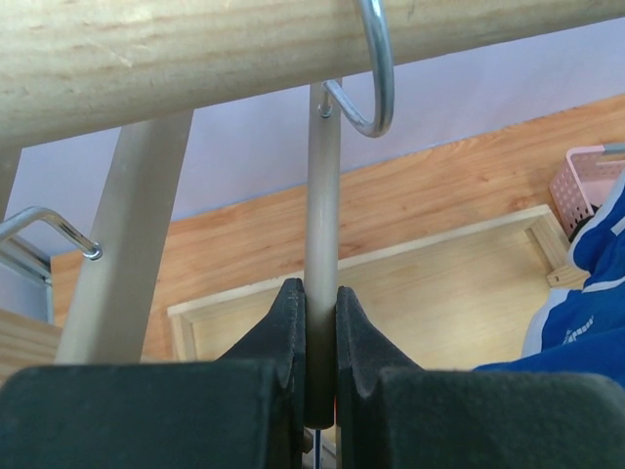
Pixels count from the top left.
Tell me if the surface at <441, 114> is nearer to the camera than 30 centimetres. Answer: No.
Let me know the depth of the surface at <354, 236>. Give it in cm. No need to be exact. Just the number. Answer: 66
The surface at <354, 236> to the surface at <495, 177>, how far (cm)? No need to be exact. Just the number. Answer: 27
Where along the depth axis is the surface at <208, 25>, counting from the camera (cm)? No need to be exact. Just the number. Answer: 6
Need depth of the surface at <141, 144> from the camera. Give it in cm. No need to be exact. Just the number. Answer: 13
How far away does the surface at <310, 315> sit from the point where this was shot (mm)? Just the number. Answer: 119
